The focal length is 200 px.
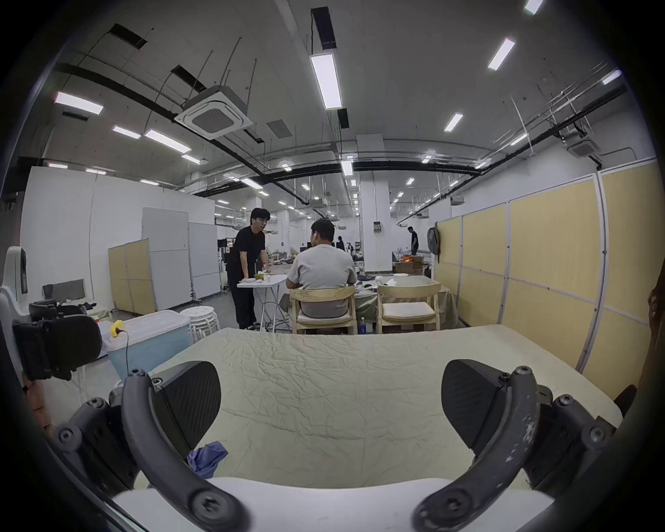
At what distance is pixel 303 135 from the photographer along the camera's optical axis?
19.925 feet

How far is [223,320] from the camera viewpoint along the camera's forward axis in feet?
9.20

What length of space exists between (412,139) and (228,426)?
8888 millimetres

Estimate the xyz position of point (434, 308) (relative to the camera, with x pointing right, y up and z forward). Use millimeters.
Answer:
(943, -385, 1643)

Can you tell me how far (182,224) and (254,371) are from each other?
407.2 cm

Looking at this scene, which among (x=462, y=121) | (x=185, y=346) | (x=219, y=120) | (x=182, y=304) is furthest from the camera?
(x=462, y=121)

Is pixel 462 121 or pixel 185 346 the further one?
pixel 462 121

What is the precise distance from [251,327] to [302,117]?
6095mm

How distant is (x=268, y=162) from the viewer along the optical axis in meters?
6.89

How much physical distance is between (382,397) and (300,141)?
8.02 meters

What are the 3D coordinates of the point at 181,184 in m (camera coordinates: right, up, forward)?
(-7.466, 4.066, 7.262)

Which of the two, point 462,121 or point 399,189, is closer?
point 462,121

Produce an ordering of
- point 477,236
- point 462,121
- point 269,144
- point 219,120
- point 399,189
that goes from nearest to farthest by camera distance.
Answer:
point 477,236 < point 219,120 < point 462,121 < point 269,144 < point 399,189

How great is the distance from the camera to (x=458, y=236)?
2.33 meters

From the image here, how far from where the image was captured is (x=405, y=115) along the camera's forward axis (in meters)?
4.93

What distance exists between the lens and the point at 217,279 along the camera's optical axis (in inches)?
176.65

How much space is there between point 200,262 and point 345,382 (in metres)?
4.52

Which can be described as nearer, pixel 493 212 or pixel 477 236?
pixel 493 212

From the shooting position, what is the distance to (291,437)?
43.0 cm

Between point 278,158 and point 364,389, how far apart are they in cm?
800.7

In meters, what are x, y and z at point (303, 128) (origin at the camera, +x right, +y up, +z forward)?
(-0.989, 4.755, 5.653)

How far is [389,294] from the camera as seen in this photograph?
1.49 meters

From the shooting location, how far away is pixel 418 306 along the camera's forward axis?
1.74 metres
